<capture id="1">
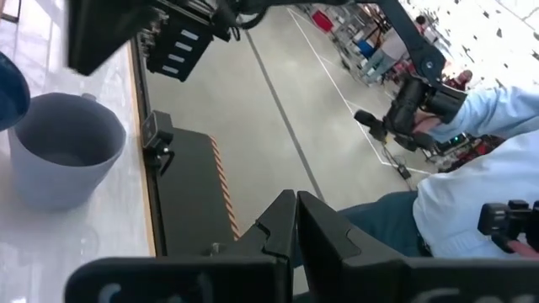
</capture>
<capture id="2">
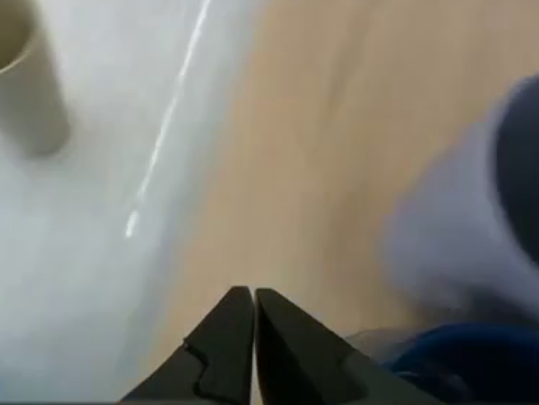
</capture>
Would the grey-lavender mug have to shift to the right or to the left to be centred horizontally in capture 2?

left

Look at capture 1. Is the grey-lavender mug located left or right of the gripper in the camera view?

left

